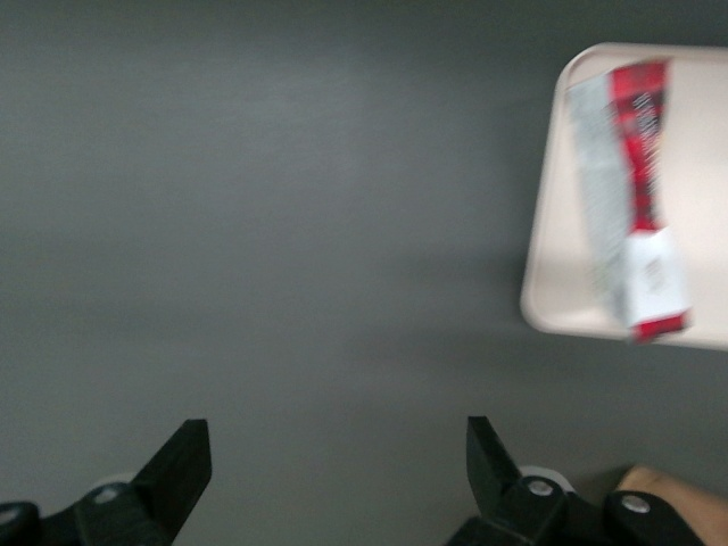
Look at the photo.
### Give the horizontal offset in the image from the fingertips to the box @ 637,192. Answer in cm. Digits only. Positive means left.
-22.0

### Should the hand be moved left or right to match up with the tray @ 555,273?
right

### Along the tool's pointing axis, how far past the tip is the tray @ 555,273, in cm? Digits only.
28.0

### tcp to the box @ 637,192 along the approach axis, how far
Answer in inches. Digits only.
7.4

